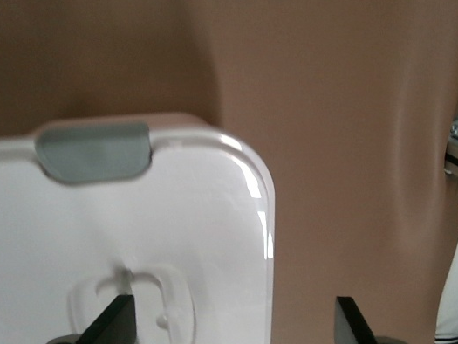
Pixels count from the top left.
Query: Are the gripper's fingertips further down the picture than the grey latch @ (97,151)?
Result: yes
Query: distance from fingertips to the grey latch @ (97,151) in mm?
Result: 127
